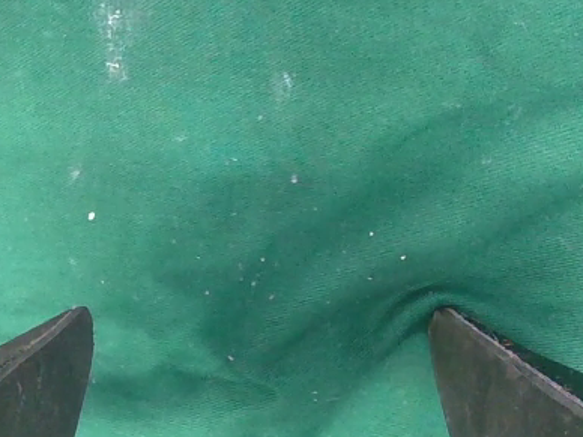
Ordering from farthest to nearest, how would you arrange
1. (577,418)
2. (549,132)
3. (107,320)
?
(107,320)
(549,132)
(577,418)

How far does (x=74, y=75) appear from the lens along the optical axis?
150mm

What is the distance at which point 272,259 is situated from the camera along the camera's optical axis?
0.15 metres

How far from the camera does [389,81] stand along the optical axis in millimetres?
133

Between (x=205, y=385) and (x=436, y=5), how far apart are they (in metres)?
0.12

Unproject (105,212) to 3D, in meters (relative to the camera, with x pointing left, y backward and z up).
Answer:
(0.051, -0.161, 0.002)

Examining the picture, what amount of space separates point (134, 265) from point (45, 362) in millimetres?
53

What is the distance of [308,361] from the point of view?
6.35 inches

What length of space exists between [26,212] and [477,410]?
5.12 inches

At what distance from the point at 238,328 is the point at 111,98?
69mm

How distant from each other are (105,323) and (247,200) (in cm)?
6.1

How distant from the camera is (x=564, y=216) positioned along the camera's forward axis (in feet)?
0.44

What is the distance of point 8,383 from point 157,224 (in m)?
0.07

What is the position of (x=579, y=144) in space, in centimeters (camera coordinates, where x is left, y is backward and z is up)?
(-6.1, -12.9, 1.6)

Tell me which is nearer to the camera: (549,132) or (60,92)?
(549,132)

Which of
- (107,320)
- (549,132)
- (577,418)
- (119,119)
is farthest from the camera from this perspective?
(107,320)

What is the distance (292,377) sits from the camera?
16.4 centimetres

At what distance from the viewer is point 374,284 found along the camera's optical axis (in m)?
0.15

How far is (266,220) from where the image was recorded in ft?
0.49

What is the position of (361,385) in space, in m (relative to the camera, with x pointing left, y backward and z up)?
(-0.019, -0.160, -0.046)

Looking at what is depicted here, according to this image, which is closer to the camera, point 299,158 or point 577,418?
point 577,418

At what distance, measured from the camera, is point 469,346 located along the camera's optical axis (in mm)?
123
